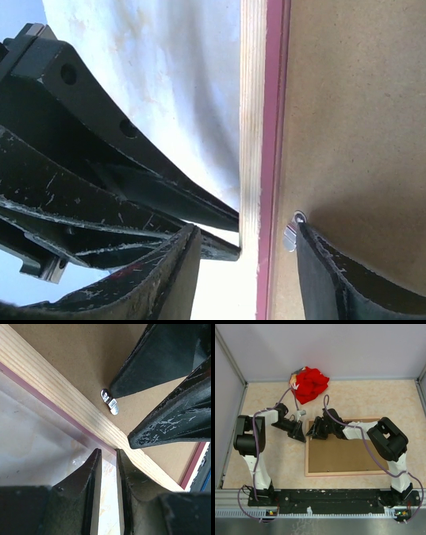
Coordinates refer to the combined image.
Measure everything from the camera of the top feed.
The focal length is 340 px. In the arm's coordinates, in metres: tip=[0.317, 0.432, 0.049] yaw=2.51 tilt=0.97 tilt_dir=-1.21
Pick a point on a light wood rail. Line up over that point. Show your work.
Light wood rail: pixel (253, 109)
Where the gripper would land: (268, 220)
Error right in the image ≈ -0.006 m
Error up in the image ≈ 0.050 m
Image right, in the arm's axes = (cos(yaw), sin(yaw)) = (cos(2.51), sin(2.51)) = (-0.807, 0.590)
Image up, in the arm's axes = (-sin(yaw), cos(yaw)) = (-0.590, -0.807)
Move = error right × image right + error up × image up = -0.006 × (-0.807, 0.590) + 0.050 × (-0.590, -0.807) = (-0.025, -0.044) m
Target = tip + move = (0.317, 0.432) + (-0.025, -0.044) = (0.292, 0.388) m
Length of the move = √((-0.025)² + (-0.044)²) = 0.051 m
Lined up before moving (within 0.02 m)? 0.051 ≥ 0.02, so no
